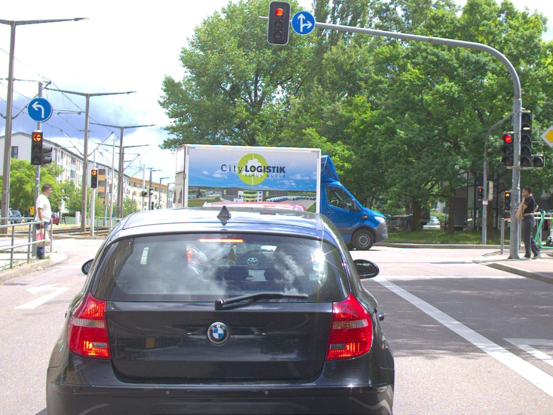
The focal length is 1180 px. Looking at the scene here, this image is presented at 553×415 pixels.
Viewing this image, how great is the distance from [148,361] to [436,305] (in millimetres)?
12035

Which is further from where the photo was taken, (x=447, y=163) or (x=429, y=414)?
(x=447, y=163)

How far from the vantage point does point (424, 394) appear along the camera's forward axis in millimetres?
9127

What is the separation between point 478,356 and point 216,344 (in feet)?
21.8

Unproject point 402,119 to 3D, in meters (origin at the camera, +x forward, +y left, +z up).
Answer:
(63.43, -6.78, 4.71)

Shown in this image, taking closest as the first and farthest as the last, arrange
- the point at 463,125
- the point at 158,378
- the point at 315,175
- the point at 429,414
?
the point at 158,378
the point at 429,414
the point at 315,175
the point at 463,125

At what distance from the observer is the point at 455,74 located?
203 feet

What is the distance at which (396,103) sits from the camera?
216 ft

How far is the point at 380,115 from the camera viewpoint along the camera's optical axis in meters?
65.8

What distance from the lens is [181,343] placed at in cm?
526

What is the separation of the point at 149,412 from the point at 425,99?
5413cm

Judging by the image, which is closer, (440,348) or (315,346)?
(315,346)

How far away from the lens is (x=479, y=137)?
64.0 metres

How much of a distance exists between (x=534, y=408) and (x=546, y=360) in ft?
8.95

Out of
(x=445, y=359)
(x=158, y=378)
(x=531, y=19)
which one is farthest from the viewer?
(x=531, y=19)

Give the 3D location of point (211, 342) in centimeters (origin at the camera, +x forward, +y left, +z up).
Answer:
(530, 29, -60)

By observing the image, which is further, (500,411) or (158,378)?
(500,411)

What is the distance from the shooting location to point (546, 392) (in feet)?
30.8

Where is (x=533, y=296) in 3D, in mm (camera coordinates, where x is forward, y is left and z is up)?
(18868, -4094, -1410)

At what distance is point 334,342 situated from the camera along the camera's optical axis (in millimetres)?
5477

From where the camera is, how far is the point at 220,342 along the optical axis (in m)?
5.23

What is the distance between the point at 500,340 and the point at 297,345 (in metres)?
7.91

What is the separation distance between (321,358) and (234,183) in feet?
107
